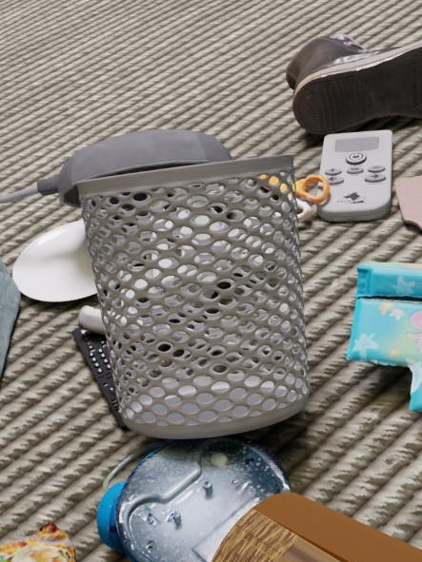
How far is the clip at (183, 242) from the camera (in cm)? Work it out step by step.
Opposite edges: (98, 251), (292, 251)
Actual span ≈ 17.9 cm
Span in the image = 292 − 98 = 194 px
Focal length ≈ 870 px
Distance = focal length × actual span ÷ span in the image = 870 × 17.9 ÷ 194 = 80.3 cm
